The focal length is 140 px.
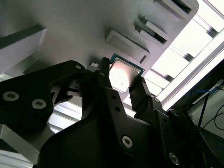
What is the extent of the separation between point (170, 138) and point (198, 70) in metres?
0.167

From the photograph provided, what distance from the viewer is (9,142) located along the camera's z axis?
6.0 centimetres

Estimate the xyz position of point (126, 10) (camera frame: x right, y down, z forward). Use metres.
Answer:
(0.016, -0.083, 0.157)

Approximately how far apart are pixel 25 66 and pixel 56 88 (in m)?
0.137

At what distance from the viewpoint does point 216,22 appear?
17.0 cm

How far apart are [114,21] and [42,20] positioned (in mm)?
85

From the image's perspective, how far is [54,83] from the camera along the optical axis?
8.5 centimetres

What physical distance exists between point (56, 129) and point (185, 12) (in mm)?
282

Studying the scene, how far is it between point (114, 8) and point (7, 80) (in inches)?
5.20

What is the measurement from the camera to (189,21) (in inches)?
6.39

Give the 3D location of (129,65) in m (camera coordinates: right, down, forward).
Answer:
(0.018, -0.018, 0.142)

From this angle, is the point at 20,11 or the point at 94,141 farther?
the point at 20,11

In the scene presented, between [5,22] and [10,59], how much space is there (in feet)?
0.246

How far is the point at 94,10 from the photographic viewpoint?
15.7 cm

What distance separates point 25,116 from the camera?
6.0 cm

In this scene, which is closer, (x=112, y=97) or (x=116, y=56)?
(x=112, y=97)

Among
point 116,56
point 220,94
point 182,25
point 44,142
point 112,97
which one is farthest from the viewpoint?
point 220,94

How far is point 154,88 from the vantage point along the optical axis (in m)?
0.223

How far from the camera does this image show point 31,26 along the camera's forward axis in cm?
16.6

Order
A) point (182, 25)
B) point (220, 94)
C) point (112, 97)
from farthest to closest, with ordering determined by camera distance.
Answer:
point (220, 94)
point (182, 25)
point (112, 97)

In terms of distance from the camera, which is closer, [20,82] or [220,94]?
[20,82]

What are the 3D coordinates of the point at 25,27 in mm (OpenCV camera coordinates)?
(-106, -68, 167)

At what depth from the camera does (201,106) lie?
1.159 m
